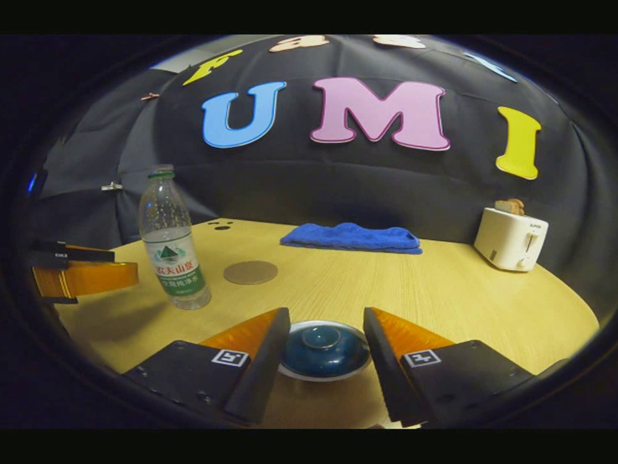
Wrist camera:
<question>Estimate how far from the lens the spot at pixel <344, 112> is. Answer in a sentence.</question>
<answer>The spot at pixel <344, 112> sits about 47.8 centimeters away.</answer>
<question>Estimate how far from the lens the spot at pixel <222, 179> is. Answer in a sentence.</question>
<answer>The spot at pixel <222, 179> sits about 66.4 centimeters away.</answer>
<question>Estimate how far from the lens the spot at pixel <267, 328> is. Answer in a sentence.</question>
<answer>The spot at pixel <267, 328> sits about 10.8 centimeters away.</answer>
